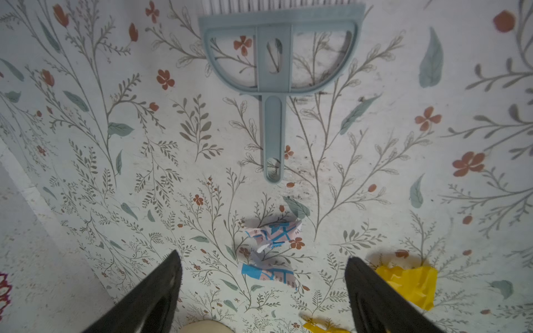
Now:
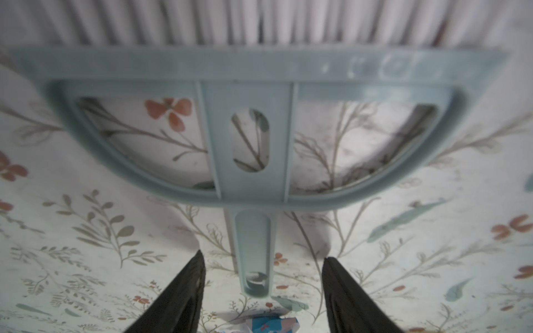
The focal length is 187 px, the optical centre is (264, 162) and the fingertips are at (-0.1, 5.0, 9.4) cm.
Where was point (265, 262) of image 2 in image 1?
[279, 149]
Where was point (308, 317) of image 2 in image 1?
[310, 228]
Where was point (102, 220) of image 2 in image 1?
[196, 117]
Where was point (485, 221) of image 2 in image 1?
[409, 113]
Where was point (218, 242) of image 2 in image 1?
[254, 135]
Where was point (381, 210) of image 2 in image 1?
[343, 105]
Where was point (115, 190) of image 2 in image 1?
[209, 94]
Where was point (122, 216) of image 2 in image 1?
[207, 114]
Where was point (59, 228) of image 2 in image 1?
[174, 124]
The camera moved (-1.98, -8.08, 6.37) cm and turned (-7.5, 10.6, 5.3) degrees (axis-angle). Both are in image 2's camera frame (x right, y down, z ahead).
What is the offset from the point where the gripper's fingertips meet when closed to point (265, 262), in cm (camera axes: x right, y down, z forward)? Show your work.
In image 1: (279, 149)
Lens distortion: small
Corrected for the turn = (279, 149) rotated by (7.5, -10.6, -5.3) degrees = (242, 124)
Shift in y = 124 − 262 = -138 px
Pixels from centre = 124 − 162 = -38 px
Depth = (focal length × move down − pixels from centre × move ahead) / shift = (187 × (-8.08) − (-38) × 6.37) / (-138) = (-1510.96 − (-242.06)) / (-138) = -1268.9 / (-138) = 9.2 cm
Right of the camera ≈ 0.0 cm
Down from the camera ≈ 4.6 cm
Offset = (right, down, depth) − fingertips = (0.0, 4.6, 9.2) − (-0.1, 5.0, 9.4) = (0.1, -0.4, -0.2) cm
Between the fingers? yes
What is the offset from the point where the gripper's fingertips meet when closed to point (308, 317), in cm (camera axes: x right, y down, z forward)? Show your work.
In image 1: (310, 228)
Lens distortion: small
Corrected for the turn = (310, 228) rotated by (7.5, -10.6, -5.3) degrees = (278, 197)
Shift in y = 197 − 317 = -120 px
Pixels from centre = 197 − 162 = 35 px
Depth = (focal length × move down − pixels from centre × move ahead) / shift = (187 × (-8.08) − 35 × 6.37) / (-120) = (-1510.96 − 222.95) / (-120) = -1733.91 / (-120) = 14.4 cm
Right of the camera ≈ 3.4 cm
Down from the camera ≈ 11.2 cm
Offset = (right, down, depth) − fingertips = (3.4, 11.2, 14.4) − (-0.1, 5.0, 9.4) = (3.5, 6.2, 5.0) cm
Between the fingers? no
